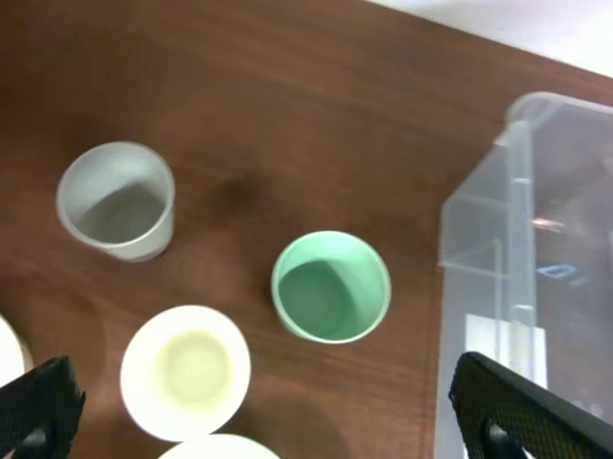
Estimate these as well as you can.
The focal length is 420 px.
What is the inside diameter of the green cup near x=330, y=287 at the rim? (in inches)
2.8
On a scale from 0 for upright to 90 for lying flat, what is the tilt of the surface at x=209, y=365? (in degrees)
83
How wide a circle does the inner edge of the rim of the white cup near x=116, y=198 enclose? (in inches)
2.8
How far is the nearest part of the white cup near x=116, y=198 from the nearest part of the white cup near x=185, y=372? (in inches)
2.0
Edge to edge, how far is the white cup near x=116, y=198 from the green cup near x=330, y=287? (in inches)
3.1
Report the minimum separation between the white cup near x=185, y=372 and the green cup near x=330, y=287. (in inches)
1.1
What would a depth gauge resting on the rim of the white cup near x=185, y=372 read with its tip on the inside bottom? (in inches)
3.3
